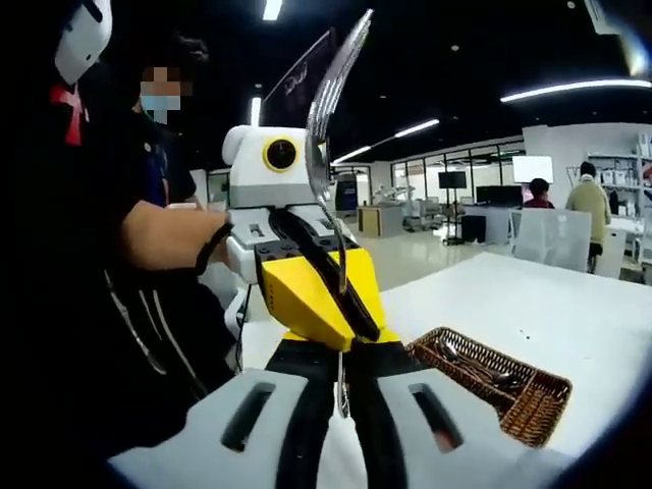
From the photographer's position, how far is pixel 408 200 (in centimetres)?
585.1

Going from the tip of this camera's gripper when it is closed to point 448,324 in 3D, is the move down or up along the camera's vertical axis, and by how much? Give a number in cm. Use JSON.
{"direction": "down", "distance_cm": 20.0}

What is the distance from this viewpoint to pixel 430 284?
73.1cm

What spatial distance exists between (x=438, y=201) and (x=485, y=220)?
196.4 cm

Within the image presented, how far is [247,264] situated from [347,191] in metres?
6.480

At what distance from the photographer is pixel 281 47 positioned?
1848mm

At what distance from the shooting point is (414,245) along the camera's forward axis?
4492 millimetres

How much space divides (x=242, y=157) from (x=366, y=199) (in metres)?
6.422

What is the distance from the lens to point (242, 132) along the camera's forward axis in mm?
147

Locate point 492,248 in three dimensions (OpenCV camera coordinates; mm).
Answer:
(2963, 398, 3332)

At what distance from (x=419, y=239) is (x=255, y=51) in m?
4.918

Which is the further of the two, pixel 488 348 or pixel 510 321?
pixel 510 321

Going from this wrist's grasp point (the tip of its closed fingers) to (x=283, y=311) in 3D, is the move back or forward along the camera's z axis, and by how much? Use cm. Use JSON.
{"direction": "back", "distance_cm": 4.7}

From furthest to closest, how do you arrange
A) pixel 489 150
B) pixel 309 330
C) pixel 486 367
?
pixel 489 150 → pixel 486 367 → pixel 309 330

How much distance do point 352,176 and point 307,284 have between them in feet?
21.211

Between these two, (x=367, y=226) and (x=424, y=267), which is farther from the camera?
(x=367, y=226)

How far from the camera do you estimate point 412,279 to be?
9.145 feet

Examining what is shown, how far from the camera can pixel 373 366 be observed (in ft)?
0.206

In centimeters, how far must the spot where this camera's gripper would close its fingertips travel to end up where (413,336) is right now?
42.3

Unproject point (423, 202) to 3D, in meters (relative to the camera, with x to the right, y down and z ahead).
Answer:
(2.416, -0.704, 5.708)

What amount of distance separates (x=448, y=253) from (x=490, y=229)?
1114 millimetres

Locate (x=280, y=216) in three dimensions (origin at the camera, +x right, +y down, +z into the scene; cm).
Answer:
(-4.1, -0.8, 15.3)

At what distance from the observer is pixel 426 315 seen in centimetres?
53.8

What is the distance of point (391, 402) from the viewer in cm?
4.3

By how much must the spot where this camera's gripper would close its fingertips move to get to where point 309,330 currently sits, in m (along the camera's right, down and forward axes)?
(-0.022, -0.016, -0.053)

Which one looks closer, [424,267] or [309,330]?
[309,330]

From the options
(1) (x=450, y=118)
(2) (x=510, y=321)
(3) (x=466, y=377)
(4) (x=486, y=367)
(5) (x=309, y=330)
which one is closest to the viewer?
(5) (x=309, y=330)
